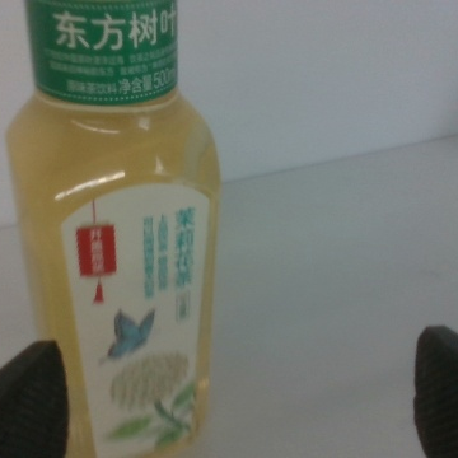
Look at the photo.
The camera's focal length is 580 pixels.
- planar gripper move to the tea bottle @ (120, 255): left by 1.4 inches and up by 0.2 inches
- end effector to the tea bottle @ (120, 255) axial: 2.1 inches
